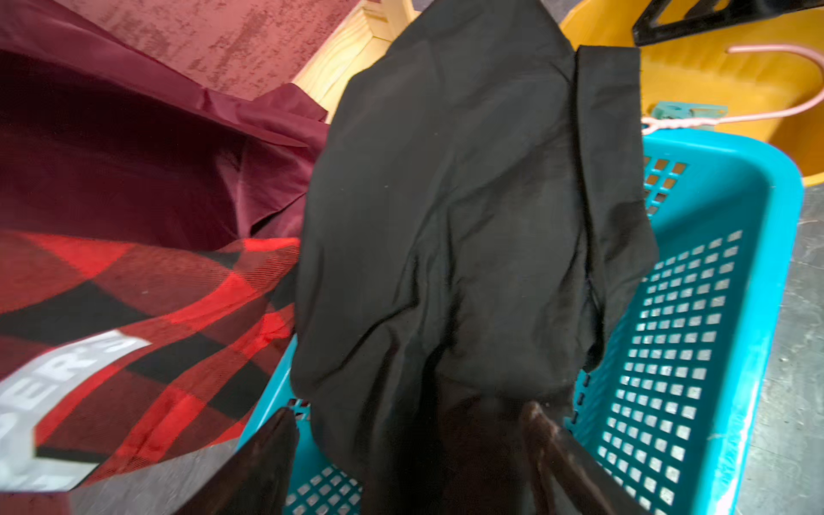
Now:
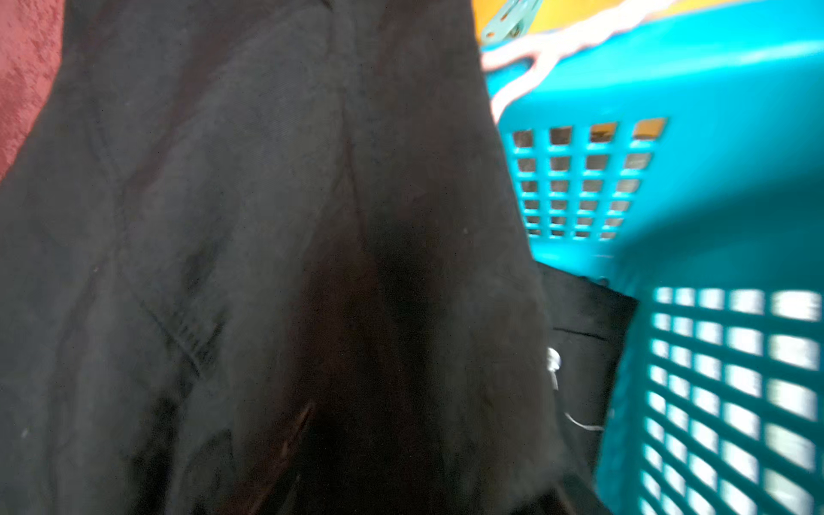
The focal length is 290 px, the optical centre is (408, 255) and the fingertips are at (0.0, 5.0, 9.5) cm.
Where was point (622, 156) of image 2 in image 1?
[664, 178]
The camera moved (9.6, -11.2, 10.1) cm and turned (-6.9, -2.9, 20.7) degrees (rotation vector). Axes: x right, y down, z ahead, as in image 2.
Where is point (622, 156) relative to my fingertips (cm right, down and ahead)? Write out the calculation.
Same point in image 1: (664, 178)
Lens distortion: small
Corrected for the turn = (664, 178) rotated by (6.9, 2.9, -20.7) degrees = (652, 35)
Parallax in y = 35 − 156 = -121 px
Pixels from centre = 35 − 255 = -220 px
Depth = (focal length × move down − pixels from centre × move ahead) ÷ parallax = (290 × (-11.2) − (-220) × 10.1) ÷ (-121) = (-3248 − (-2222)) ÷ (-121) = -1026 ÷ (-121) = 8.5 cm
Right of the camera ≈ 6.3 cm
Down from the camera ≈ -2.7 cm
Offset = (right, down, depth) − fingertips = (6.3, -2.7, 8.5) − (0.0, 5.0, 9.5) = (6.3, -7.7, -1.0) cm
Between the fingers? no
